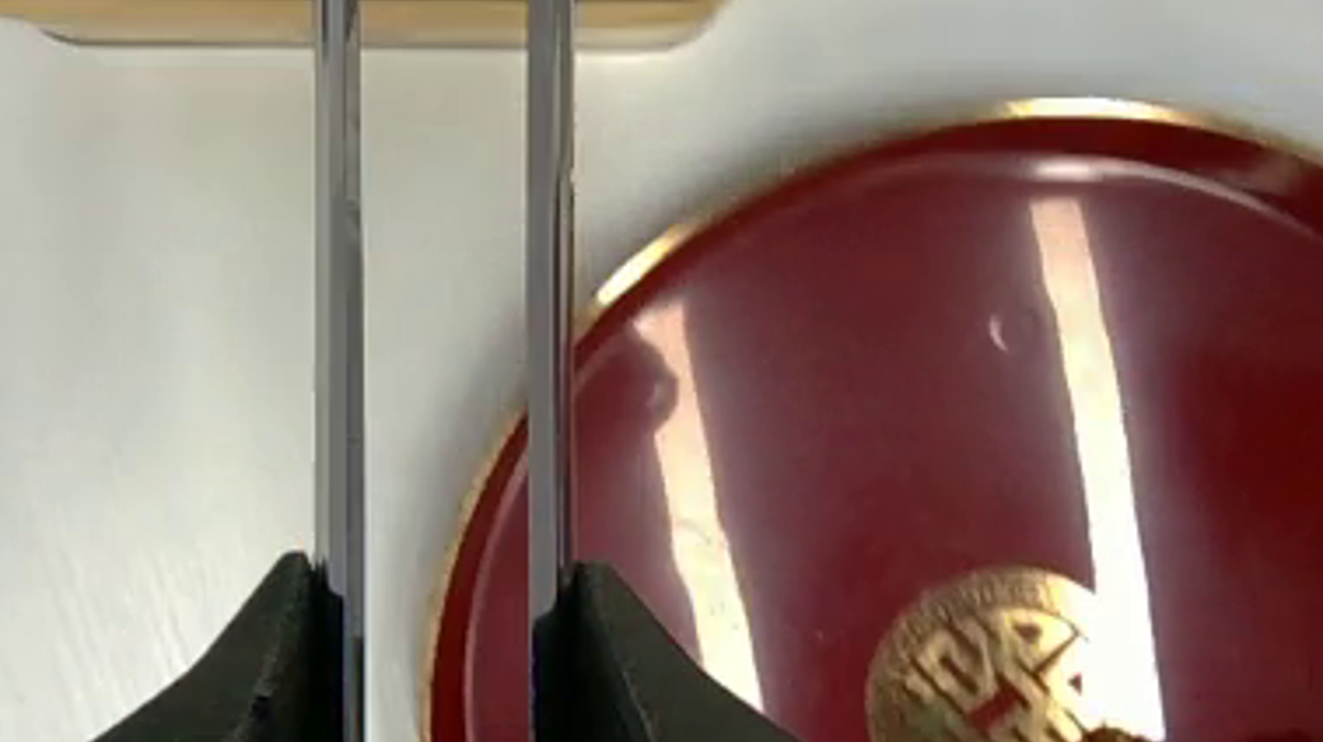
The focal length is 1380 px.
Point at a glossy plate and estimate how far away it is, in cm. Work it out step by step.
Location: (1069, 393)
Endpoints: (1006, 112), (1142, 734)
Size in the image = √((1142 − 1006)² + (734 − 112)²) = 637 px
Real size ≈ 16.4 cm
Distance from the camera = focal length × real size / size in the image = 1380 × 16.4 / 637 = 35.5 cm
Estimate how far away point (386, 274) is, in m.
0.35
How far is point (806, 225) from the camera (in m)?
0.34
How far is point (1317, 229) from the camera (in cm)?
33.1
